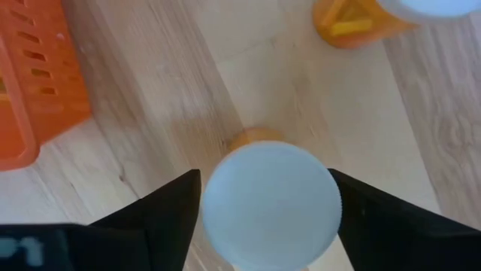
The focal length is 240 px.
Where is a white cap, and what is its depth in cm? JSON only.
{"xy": [271, 205], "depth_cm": 7.6}
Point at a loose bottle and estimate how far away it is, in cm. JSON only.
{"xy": [369, 18], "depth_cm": 11.3}
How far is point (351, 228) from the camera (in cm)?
8.3
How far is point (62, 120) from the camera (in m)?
0.104
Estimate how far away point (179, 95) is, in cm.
13.6
